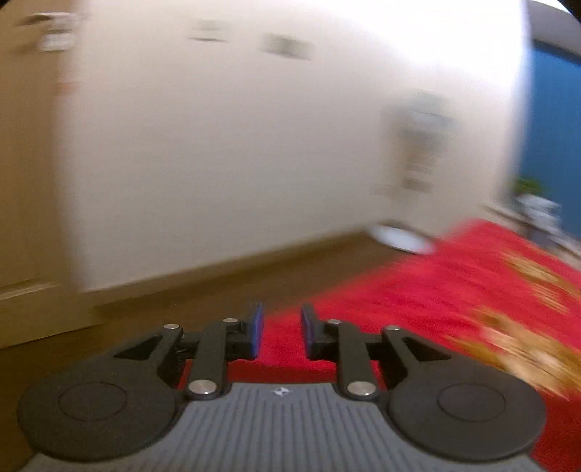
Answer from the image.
(1) Straight-line distance, point x=411, y=235 to the red floral bedspread located at x=454, y=283, in cm?
Solution: around 151.9 cm
(2) What's the range from the camera to point x=411, y=235, in cm?
Solution: around 190.4 cm
(3) I want the one farther from the camera, the red floral bedspread located at x=454, y=283 or point x=158, y=54.
Solution: point x=158, y=54
(4) Is point x=298, y=37 nearer the camera than point x=350, y=191, or is it the reverse?
Solution: point x=298, y=37
